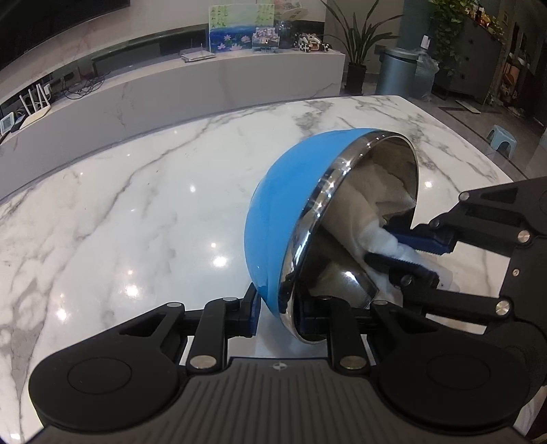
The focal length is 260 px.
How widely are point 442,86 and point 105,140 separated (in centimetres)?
271.5

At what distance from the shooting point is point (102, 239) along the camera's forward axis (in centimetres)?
21.0

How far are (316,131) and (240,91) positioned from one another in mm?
1057

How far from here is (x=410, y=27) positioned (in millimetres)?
1388

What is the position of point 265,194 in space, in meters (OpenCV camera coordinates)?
(-0.006, -0.015, 0.113)

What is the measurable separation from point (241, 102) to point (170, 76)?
416mm

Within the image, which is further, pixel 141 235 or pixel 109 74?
pixel 109 74

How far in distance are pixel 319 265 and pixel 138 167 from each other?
0.26 meters

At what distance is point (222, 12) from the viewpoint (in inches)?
38.84

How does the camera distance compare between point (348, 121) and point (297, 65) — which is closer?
point (348, 121)

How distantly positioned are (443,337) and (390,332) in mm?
18

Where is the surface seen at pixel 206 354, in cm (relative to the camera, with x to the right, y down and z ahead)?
(-2.0, 3.5, 6.3)

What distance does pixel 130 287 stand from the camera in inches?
7.17

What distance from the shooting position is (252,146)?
0.32m

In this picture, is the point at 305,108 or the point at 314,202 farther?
the point at 305,108

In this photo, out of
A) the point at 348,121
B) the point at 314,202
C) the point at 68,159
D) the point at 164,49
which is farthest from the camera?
the point at 164,49

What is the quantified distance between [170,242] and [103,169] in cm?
18.6

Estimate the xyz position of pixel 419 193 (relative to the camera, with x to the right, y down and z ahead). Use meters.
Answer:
(0.171, -0.042, 0.275)

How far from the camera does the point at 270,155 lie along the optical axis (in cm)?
30.4

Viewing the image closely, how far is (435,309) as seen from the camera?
108 mm

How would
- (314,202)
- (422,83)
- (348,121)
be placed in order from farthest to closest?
(422,83)
(348,121)
(314,202)

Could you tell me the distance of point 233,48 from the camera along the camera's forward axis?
1.17 meters

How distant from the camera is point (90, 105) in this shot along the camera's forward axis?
85.5 cm
